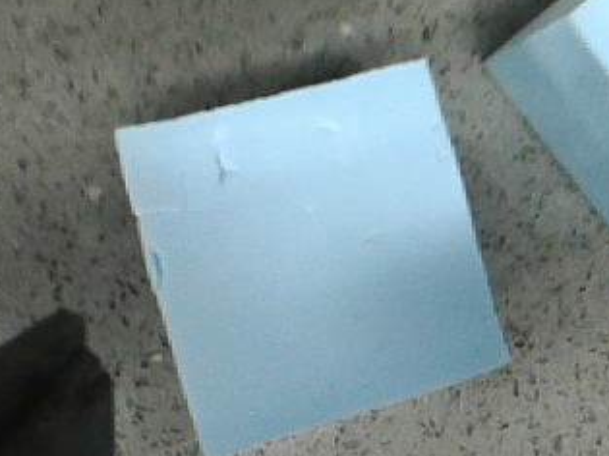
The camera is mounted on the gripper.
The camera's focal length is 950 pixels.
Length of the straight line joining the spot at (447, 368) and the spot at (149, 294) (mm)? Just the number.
82
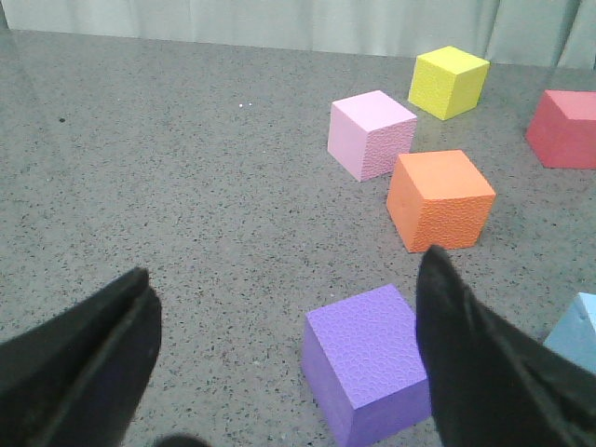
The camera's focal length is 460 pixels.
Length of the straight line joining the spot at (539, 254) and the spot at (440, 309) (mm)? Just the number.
341
